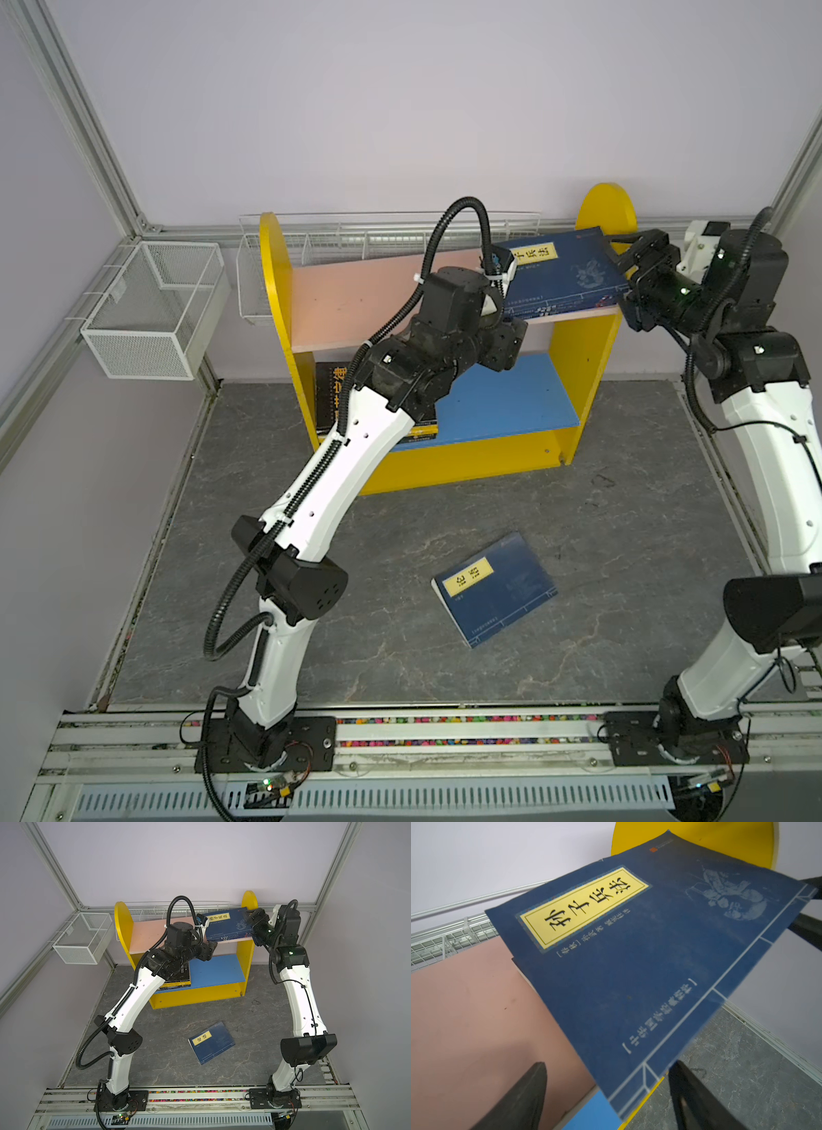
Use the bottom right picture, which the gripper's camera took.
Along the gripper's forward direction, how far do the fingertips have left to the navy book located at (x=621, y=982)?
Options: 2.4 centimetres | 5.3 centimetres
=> 2.4 centimetres
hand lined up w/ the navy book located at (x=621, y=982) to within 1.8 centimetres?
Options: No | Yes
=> No
